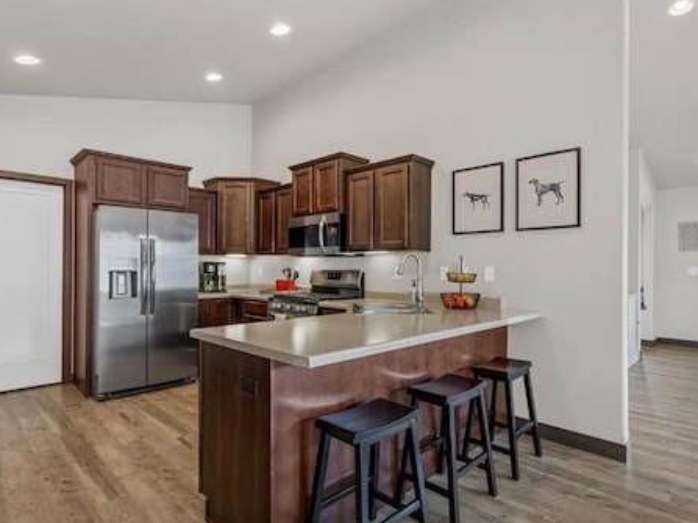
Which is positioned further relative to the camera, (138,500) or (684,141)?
(684,141)

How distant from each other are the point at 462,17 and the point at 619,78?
1467 millimetres

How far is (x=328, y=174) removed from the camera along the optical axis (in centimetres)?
448

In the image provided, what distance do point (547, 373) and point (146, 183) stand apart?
13.3 feet

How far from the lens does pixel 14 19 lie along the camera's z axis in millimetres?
3338

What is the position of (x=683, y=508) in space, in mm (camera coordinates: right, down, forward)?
(1722, 1273, 2265)

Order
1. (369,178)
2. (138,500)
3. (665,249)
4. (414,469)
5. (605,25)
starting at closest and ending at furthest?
(414,469), (138,500), (605,25), (369,178), (665,249)

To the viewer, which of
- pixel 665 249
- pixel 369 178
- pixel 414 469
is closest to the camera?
pixel 414 469

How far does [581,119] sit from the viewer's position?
9.97 ft

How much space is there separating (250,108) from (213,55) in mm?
1779

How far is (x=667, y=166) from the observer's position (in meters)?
6.43

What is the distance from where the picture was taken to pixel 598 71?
297cm

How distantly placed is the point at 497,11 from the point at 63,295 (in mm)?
4831

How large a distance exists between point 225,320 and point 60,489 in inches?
114

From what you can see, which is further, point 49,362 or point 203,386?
point 49,362

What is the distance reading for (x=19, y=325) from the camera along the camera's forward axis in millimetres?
4443

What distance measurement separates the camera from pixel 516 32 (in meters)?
3.43

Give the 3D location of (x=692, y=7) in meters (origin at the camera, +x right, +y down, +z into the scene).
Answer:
(2.69, -1.99, 3.56)

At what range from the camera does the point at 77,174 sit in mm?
4620

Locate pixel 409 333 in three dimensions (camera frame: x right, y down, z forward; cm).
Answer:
(30, 35, 219)

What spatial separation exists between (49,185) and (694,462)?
19.5 feet

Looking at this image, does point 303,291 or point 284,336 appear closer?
point 284,336

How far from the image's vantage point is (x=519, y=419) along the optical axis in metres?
3.30
